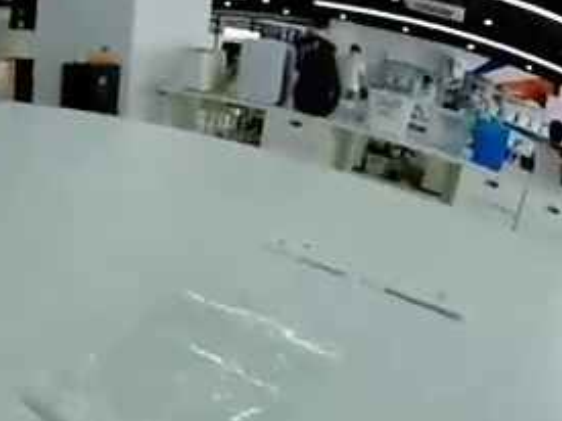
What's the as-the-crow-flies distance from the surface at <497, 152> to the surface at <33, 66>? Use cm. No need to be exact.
324
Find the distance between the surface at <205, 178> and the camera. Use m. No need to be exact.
0.86
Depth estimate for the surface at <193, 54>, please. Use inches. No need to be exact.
104
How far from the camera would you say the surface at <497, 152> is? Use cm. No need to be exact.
225
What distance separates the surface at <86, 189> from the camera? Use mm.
668
